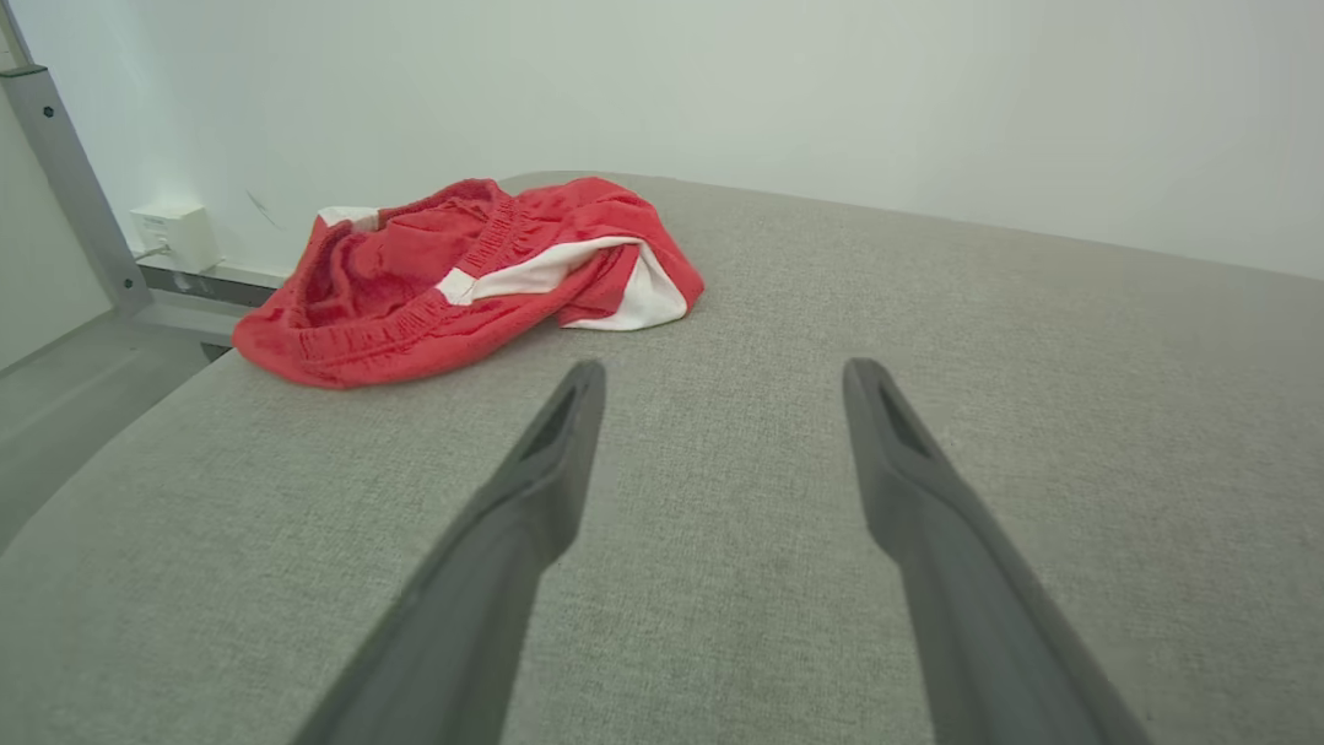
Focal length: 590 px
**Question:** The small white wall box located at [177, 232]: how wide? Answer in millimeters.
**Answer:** 102 millimeters.

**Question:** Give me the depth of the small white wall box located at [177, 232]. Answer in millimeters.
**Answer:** 808 millimeters.

